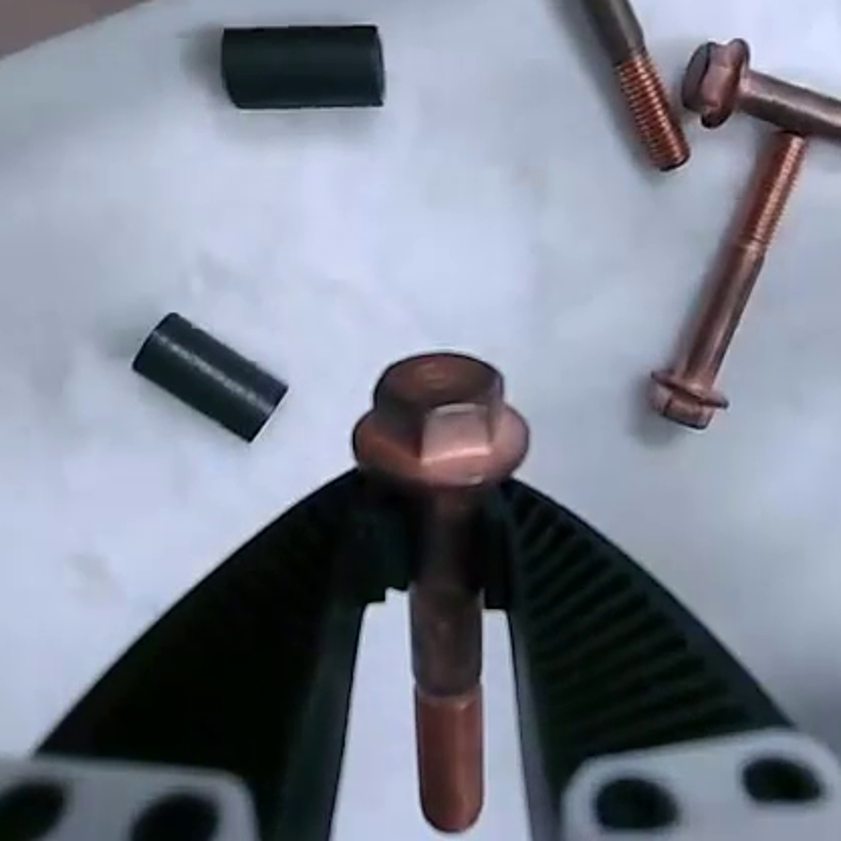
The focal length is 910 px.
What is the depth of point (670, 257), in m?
0.234
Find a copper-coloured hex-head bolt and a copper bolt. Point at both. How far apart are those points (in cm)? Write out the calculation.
Copper-coloured hex-head bolt: at (721, 87), depth ≈ 21.2 cm
Copper bolt: at (686, 396), depth ≈ 23.3 cm
Offset across the image ≈ 7.3 cm
Depth offset = 23.3 - 21.2 = 2.1 cm
Straight-line distance = √(offset across the image² + depth offset²) = √(7.3² + 2.1²) = 7.6 cm
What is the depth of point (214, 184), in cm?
22.8
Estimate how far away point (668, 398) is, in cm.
23.5
